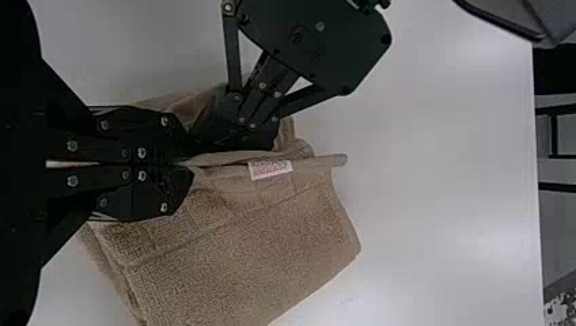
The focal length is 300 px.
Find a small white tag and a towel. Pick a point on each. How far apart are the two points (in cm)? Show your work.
Small white tag: pixel (265, 170), depth ≈ 19.9 cm
Towel: pixel (219, 264), depth ≈ 22.4 cm
Gap across the image ≈ 8.2 cm
Depth gap = 22.4 - 19.9 = 2.5 cm
Straight-line distance = √(gap across the image² + depth gap²) = √(8.2² + 2.5²) = 8.6 cm
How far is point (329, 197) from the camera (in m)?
0.286
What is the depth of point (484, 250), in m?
0.448
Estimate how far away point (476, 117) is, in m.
0.436
